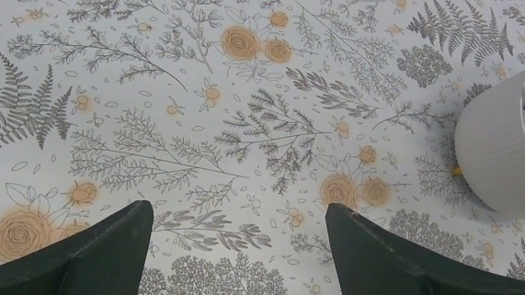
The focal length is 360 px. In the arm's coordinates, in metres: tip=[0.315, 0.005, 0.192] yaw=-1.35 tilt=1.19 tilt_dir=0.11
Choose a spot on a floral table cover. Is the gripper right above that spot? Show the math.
Floral table cover: pixel (244, 85)
Where the gripper would land: (189, 244)
Offset right in the image ≈ 0.046 m
Offset up in the image ≈ 0.155 m
Image right, in the arm's axes = (cos(yaw), sin(yaw)) = (cos(-1.35), sin(-1.35)) = (0.219, -0.976)
Image up, in the arm's axes = (-sin(yaw), cos(yaw)) = (0.976, 0.219)
Move = offset right × image right + offset up × image up = 0.046 × (0.219, -0.976) + 0.155 × (0.976, 0.219) = (0.161, -0.011) m
New position = tip + move = (0.315, 0.005) + (0.161, -0.011) = (0.476, -0.006) m
Length of the move = √(0.161² + (-0.011)²) = 0.161 m
Lined up (within 0.02 m)? 0.161 ≥ 0.02, so no
